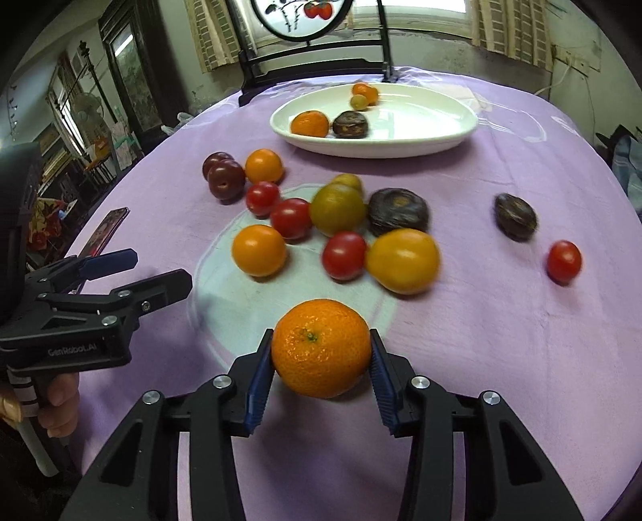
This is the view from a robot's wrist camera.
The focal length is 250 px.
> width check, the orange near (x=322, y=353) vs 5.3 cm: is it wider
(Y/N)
N
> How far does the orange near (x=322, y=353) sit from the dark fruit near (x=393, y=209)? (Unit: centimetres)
10.7
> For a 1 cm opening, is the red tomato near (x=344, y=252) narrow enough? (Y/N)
N
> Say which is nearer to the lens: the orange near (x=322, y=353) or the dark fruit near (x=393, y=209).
orange
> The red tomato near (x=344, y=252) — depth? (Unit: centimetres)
13.8
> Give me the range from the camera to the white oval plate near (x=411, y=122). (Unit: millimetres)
258
